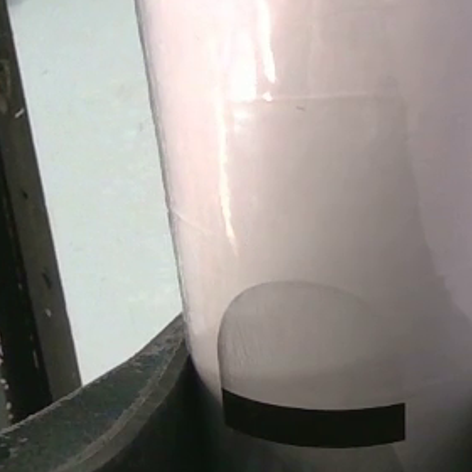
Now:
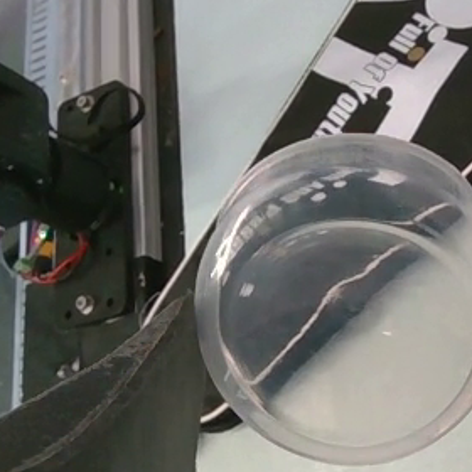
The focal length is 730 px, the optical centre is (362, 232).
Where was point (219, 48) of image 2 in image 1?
out of view
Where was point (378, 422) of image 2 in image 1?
out of view
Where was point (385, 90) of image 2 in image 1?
out of view
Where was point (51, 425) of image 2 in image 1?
on the gripper
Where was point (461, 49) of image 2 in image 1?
out of view
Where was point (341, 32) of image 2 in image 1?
out of view
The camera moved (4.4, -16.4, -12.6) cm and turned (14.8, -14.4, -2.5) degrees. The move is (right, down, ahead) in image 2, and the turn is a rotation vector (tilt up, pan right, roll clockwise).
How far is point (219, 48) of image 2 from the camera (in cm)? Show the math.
In image 1: out of view, so can't triangulate
Estimated depth ≈ 57.7 cm
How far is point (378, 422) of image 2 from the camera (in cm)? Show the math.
In image 1: out of view, so can't triangulate
Estimated depth ≈ 13.1 cm
